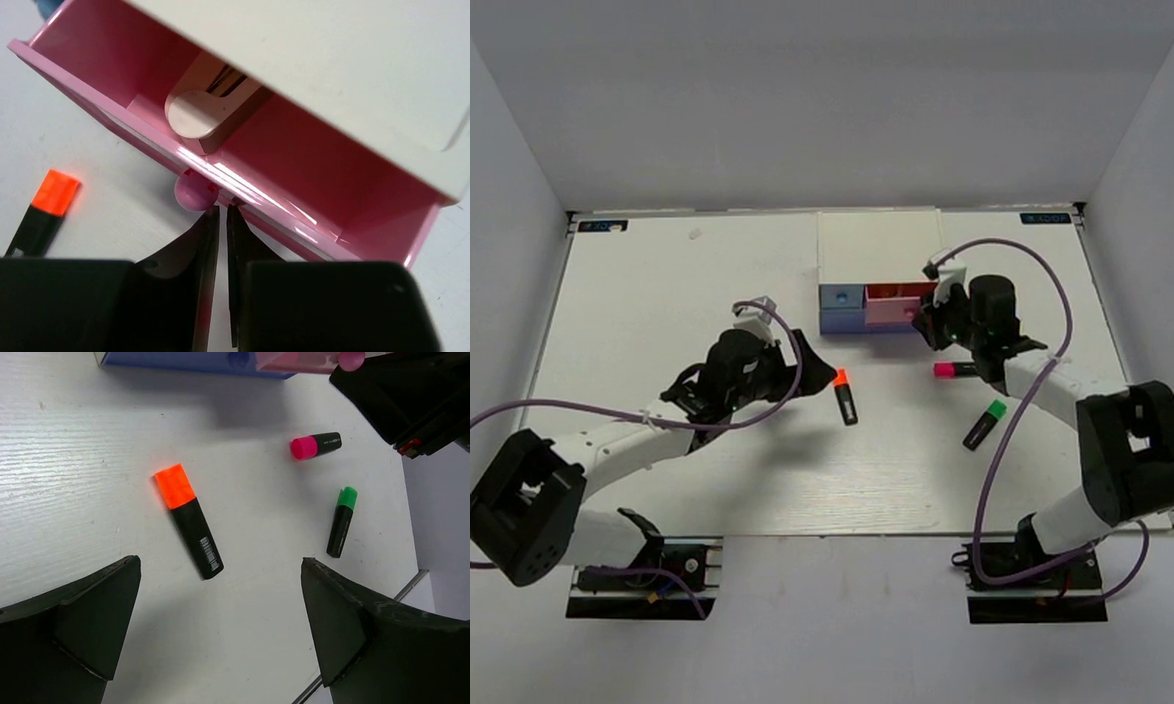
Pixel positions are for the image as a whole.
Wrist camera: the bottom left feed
Q1. how much further does the gripper need to advance to be level with the pink highlighter seen at (316, 446)
A1. 9.2 inches.

Q2. Would moving the gripper 2.2 inches in its pointing direction leave it still before the orange highlighter seen at (189, 529)? Reply YES or NO.
A2. YES.

Q3. How far ahead of the fingertips is the green highlighter seen at (340, 520), measured along the gripper's pointing direction?
A3. 7.3 inches.

Q4. Do we move right or left to line up with the pink highlighter seen at (316, 446)?
A4. Right.

Q5. is it lined up with the orange highlighter seen at (189, 529) within 2 inches or not
Reply YES or NO.
A5. NO.

Q6. For the next grasp on the green highlighter seen at (340, 520), shift left or shift right?
A6. Right.

